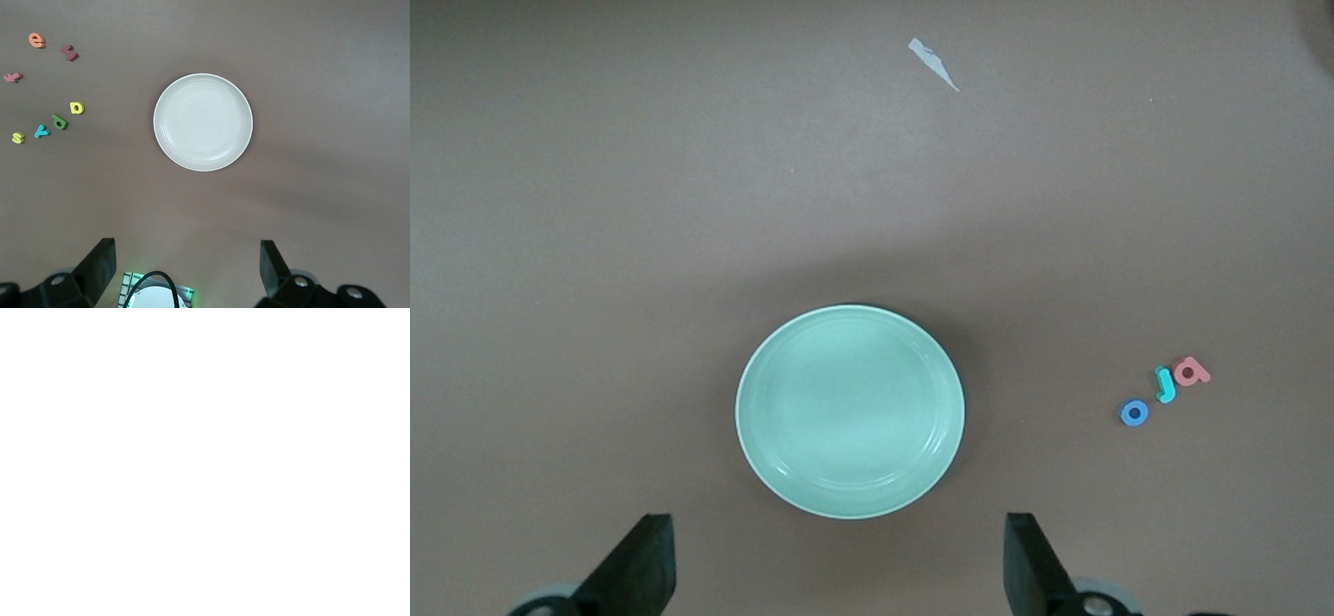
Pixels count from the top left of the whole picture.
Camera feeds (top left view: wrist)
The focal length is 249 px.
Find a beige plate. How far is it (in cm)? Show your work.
Position in the image: (203, 122)
Opposite edges: (153, 122), (253, 122)
Apparent span = 253 - 153 = 100 px
Real span ≈ 19.9 cm
Distance = focal length × real span / apparent span = 249 × 19.9 / 100 = 49.6 cm
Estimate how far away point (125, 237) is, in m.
0.626
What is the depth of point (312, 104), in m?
0.490
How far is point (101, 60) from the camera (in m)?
0.490
